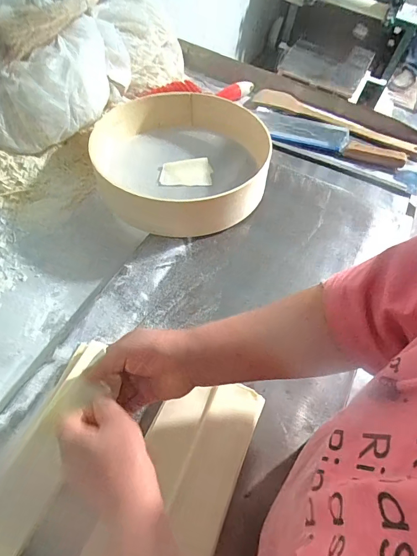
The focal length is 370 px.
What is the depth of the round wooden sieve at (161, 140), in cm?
64.9
